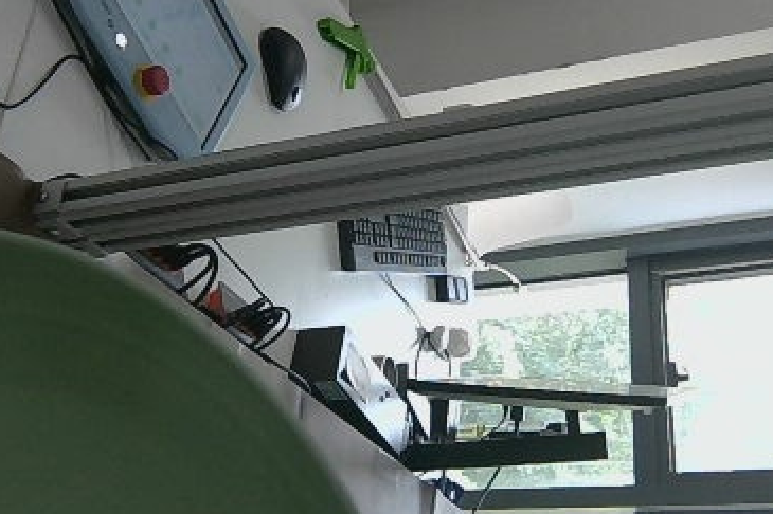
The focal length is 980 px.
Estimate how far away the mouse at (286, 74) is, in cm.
124.0
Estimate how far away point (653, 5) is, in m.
2.41
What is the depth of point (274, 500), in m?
0.21
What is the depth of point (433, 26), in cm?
265.7
